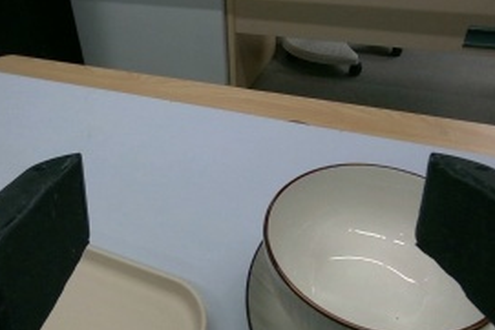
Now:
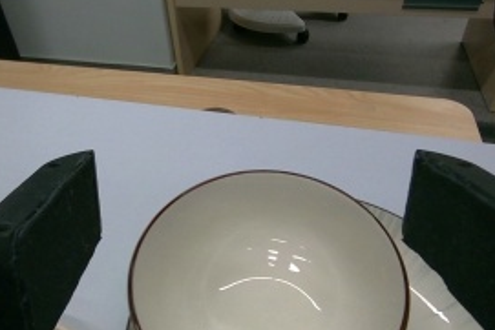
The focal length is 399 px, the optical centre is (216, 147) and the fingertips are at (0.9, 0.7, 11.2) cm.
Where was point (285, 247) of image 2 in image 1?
[381, 232]
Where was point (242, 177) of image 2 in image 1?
[349, 167]
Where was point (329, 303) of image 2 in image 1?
[422, 285]
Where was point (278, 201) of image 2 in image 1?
[379, 191]
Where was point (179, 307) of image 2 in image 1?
[293, 272]
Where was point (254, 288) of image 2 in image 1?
[354, 267]
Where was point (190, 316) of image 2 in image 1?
[301, 282]
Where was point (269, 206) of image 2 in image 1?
[370, 195]
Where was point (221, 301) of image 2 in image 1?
[325, 275]
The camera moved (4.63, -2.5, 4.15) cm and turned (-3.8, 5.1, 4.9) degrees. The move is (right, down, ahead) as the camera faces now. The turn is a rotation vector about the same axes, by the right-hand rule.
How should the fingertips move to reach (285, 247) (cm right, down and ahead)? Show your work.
Match in image 1: (381, 232)
Lens distortion: small
With the camera's turn undone = (381, 232) rotated by (3.8, -5.1, -4.9) degrees = (345, 190)
Shift in x = 345 − 285 = 60 px
Pixels from centre = 345 − 216 = 129 px
Depth = (focal length × move right − pixels from centre × move ahead) / shift = (399 × 4.63 − 129 × 4.15) / 60 = (1847.37 − 535.35) / 60 = 1312.02 / 60 = 21.9 cm
Right of the camera = (x − centre x) × depth / focal length = (285 − 216) × 21.9 / 399 = 3.8 cm
Down from the camera = (y − centre y) × depth / focal length = (247 − 147) × 21.9 / 399 = 5.5 cm
Offset = (right, down, depth) − fingertips = (3.8, 5.5, 21.9) − (0.9, 0.7, 11.2) = (2.9, 4.8, 10.7) cm
Is that point where the fingertips would close? no
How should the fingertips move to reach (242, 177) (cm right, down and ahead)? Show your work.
Match in image 1: (349, 167)
Lens distortion: small
With the camera's turn undone = (349, 167) rotated by (3.8, -5.1, -4.9) degrees = (311, 131)
Shift in x = 311 − 242 = 69 px
Pixels from centre = 311 − 216 = 95 px
Depth = (focal length × move right − pixels from centre × move ahead) / shift = (399 × 4.63 − 95 × 4.15) / 69 = (1847.37 − 394.25) / 69 = 1453.12 / 69 = 21.1 cm
Right of the camera = (x − centre x) × depth / focal length = (242 − 216) × 21.1 / 399 = 1.4 cm
Down from the camera = (y − centre y) × depth / focal length = (177 − 147) × 21.1 / 399 = 1.6 cm
Offset = (right, down, depth) − fingertips = (1.4, 1.6, 21.1) − (0.9, 0.7, 11.2) = (0.5, 0.9, 9.9) cm
Is that point where the fingertips would close? no
